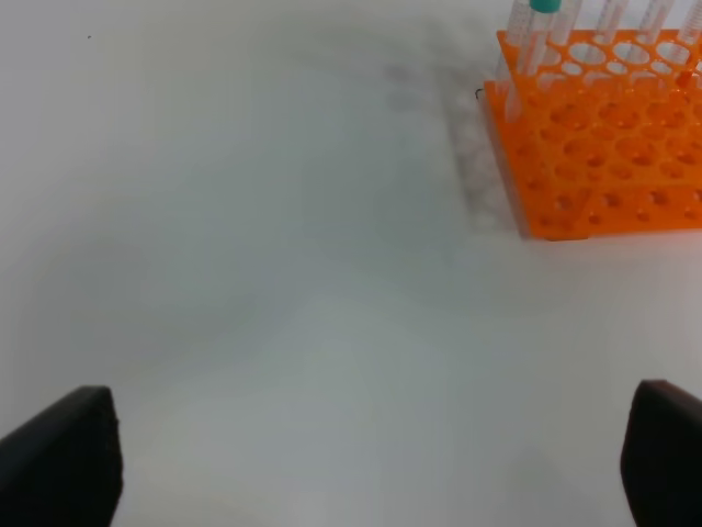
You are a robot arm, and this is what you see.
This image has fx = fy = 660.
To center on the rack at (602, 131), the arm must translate right.
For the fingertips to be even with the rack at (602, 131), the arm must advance 39.2 cm.
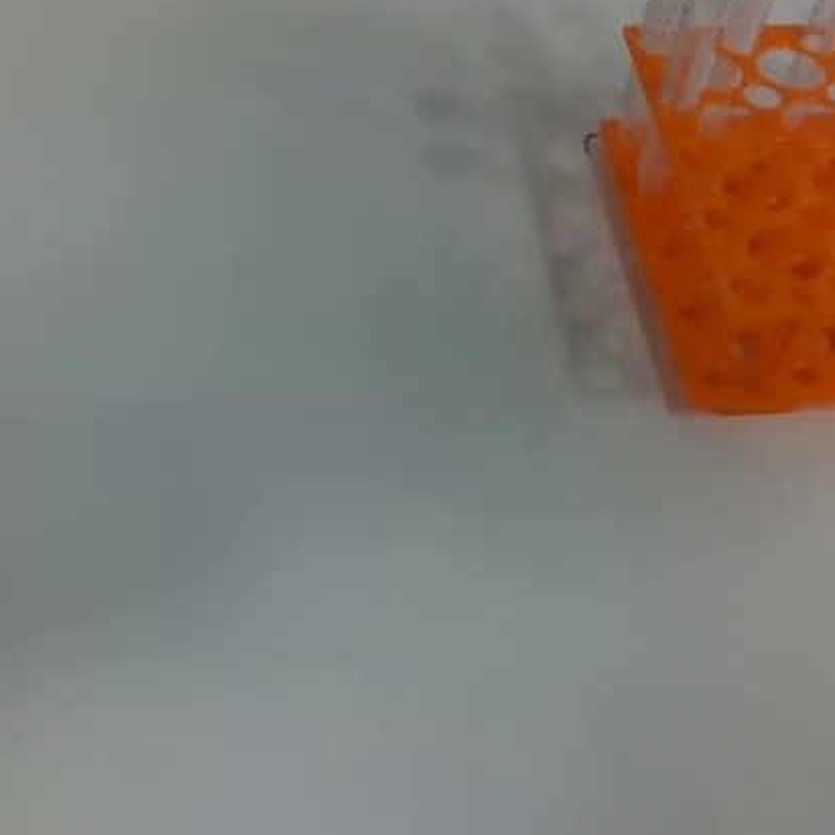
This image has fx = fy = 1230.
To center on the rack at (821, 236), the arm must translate right.
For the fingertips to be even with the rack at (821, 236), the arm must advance 37.5 cm.
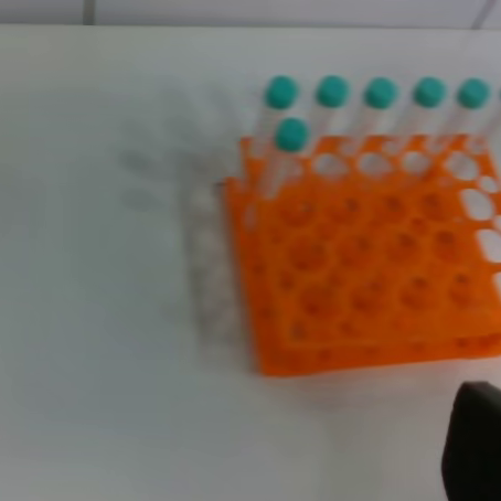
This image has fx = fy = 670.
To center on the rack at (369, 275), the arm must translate right.
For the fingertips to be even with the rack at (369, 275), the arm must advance 32.5 cm.
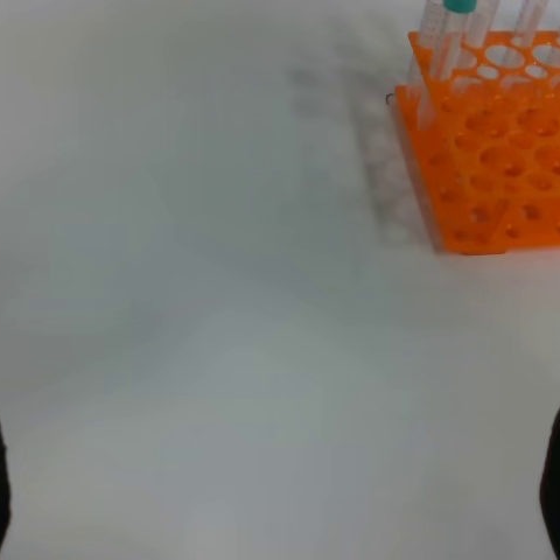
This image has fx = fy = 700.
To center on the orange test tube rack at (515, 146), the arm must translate right.
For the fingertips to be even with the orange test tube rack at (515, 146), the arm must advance 39.0 cm.
